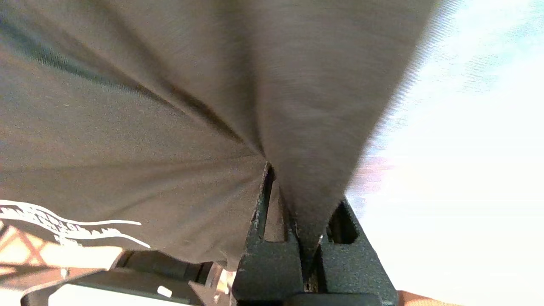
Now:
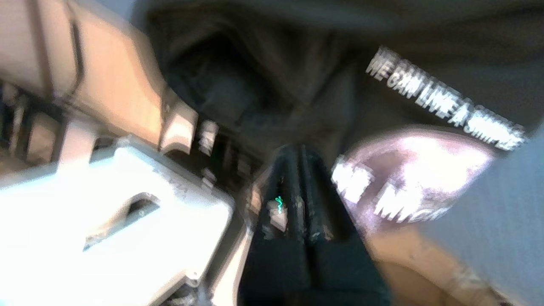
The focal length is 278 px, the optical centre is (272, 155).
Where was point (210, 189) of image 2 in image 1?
[168, 300]
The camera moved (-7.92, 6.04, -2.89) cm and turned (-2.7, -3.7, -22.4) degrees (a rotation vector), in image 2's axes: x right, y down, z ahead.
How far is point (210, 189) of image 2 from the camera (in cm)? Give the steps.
In image 1: (168, 300)
Lens distortion: small
With the camera's turn undone = (168, 300) rotated by (2.7, 3.7, 22.4) degrees = (147, 236)
Disparity in x = 147 - 210 = -63 px
Pixels from centre = 147 - 272 = -125 px
Depth = (focal length * move right - pixels from centre * move ahead) / disparity = (278 * (-7.92) - (-125) * (-2.89)) / (-63) = (-2201.76 - 361.25) / (-63) = -2563.01 / (-63) = 40.7 cm
